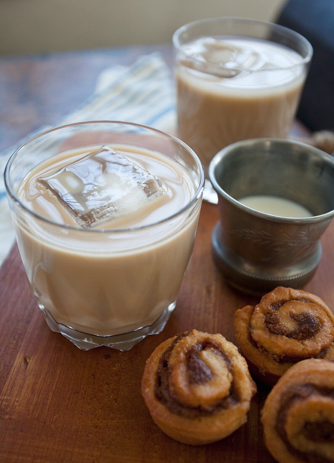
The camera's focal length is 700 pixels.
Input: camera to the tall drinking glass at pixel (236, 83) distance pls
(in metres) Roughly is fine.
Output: 0.41 m
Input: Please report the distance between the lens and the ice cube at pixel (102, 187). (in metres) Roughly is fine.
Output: 0.31 m
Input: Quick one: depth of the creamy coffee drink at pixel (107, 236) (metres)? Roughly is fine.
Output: 0.28 m
